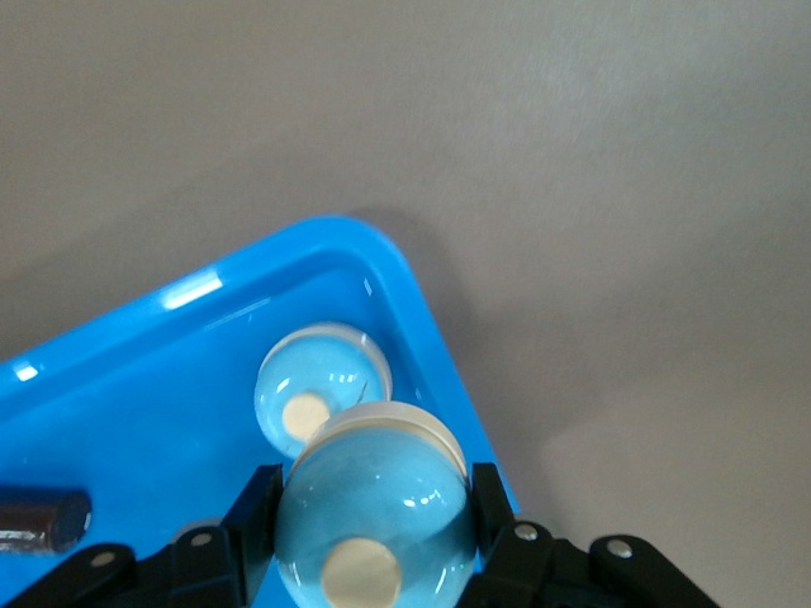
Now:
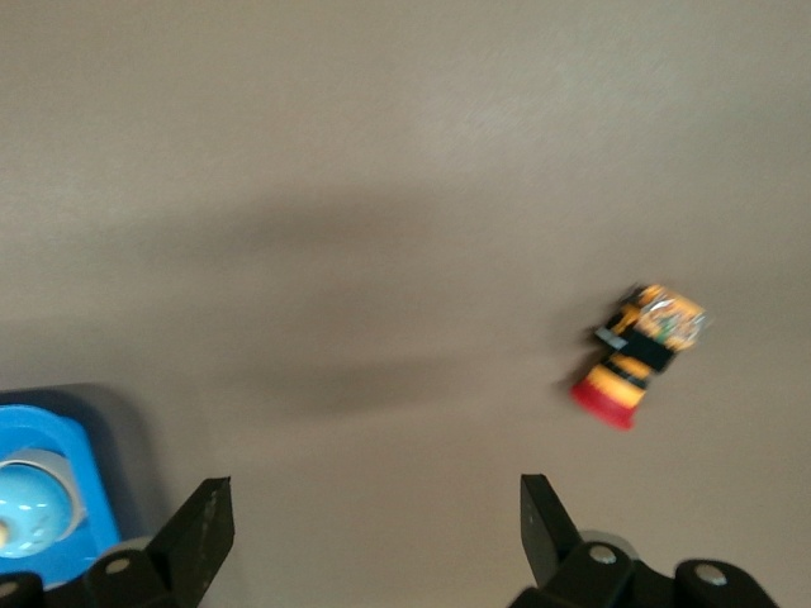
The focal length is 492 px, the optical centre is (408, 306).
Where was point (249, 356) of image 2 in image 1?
[567, 96]
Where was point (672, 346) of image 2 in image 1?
out of view
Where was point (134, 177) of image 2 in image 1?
out of view
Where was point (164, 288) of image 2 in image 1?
[439, 39]
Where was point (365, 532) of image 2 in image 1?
[778, 311]
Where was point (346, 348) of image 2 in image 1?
[697, 36]
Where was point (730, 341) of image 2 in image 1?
out of view
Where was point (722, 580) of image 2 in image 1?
on the gripper
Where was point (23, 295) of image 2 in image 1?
[265, 115]
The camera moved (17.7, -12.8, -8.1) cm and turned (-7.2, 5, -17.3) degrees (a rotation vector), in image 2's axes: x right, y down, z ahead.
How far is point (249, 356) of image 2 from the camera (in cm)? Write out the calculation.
Match in image 1: (567, 96)
Lens distortion: small
Without the rotation = (567, 96) rotated by (7.2, -5, 17.3) degrees = (594, 81)
Disparity in x = 594 - 249 = 345 px
Pixels from centre = 594 - 408 = 186 px
Depth = (focal length * move right - pixels from centre * move ahead) / disparity = (492 * 17.7 - 186 * (-8.1)) / 345 = (8708.4 - (-1506.6)) / 345 = 10215 / 345 = 29.6 cm
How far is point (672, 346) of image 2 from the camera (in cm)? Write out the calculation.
Match in image 1: out of view, so can't triangulate
Depth by eye: about 25.1 cm
